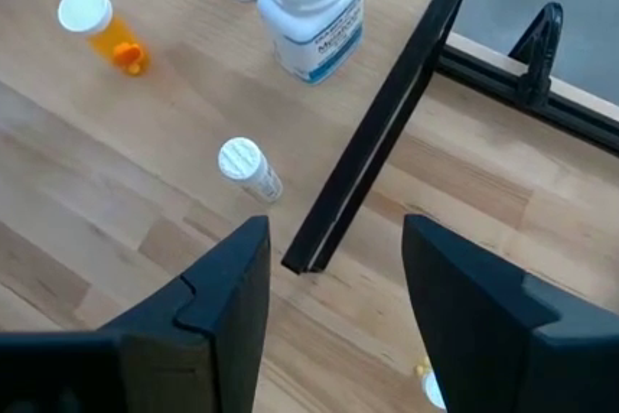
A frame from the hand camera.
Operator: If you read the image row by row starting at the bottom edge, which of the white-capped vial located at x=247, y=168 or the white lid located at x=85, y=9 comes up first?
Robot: The white-capped vial
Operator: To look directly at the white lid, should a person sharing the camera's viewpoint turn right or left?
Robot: Left
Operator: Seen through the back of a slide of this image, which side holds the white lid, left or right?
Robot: Right
